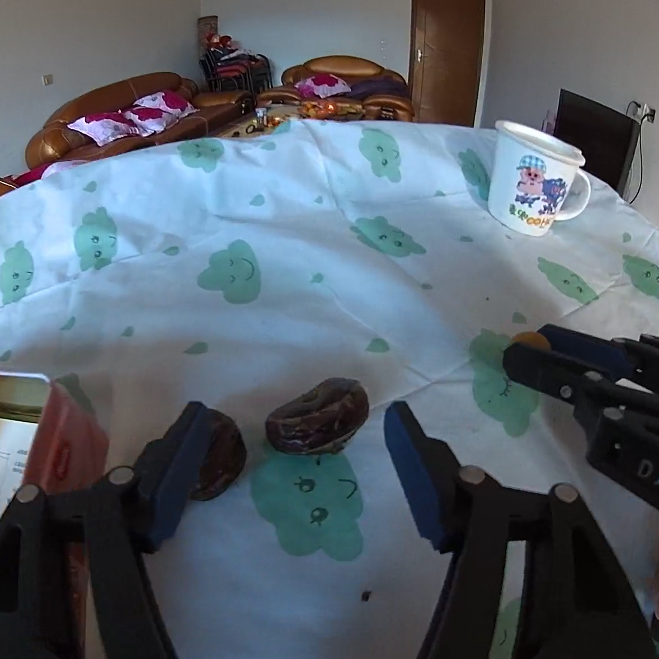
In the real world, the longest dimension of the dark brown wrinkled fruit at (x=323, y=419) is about 42 mm.
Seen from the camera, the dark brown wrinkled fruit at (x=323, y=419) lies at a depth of 124 mm.
